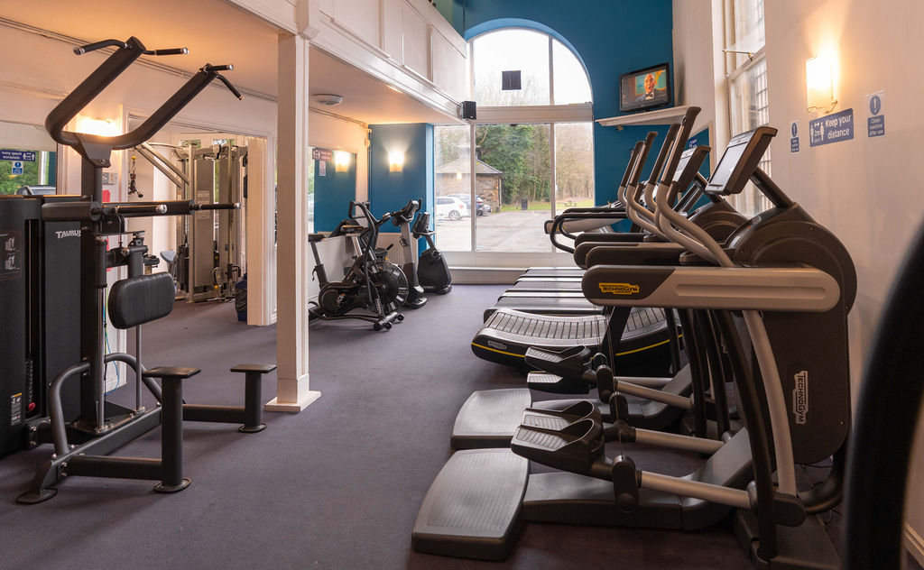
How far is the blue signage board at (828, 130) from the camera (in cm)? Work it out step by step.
Endpoints: (809, 132), (854, 123)
True span ≈ 19.7 cm
Apparent span = √((854 - 809)² + (132 - 123)²) = 46 px
Focal length ≈ 570 px
Depth = focal length · true span / apparent span = 570 · 19.7 / 46 = 244.1 cm
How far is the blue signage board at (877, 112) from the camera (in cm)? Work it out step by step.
Endpoints: (875, 92), (876, 137)
True span ≈ 16.3 cm
Apparent span = √((876 - 875)² + (137 - 92)²) = 45 px
Depth = focal length · true span / apparent span = 570 · 16.3 / 45 = 206.5 cm
